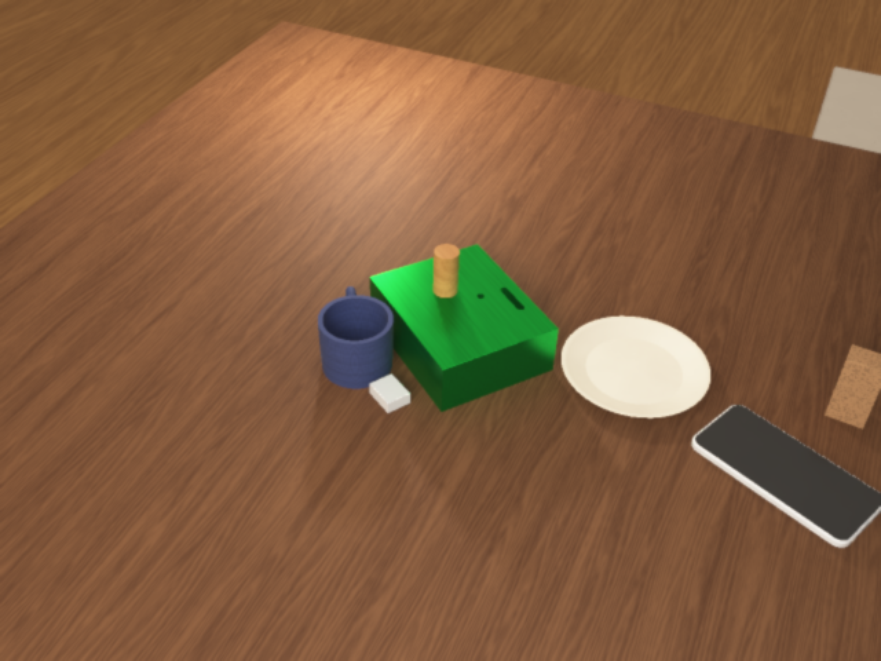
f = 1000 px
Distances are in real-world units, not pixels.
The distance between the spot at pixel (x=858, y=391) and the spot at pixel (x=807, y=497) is 122 mm.
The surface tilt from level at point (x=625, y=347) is 0 deg.
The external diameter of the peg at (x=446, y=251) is 25 mm.
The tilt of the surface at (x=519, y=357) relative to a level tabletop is 90 deg.
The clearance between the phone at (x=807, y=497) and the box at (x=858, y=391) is 54 mm.
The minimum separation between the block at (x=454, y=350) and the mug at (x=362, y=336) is 6 mm.
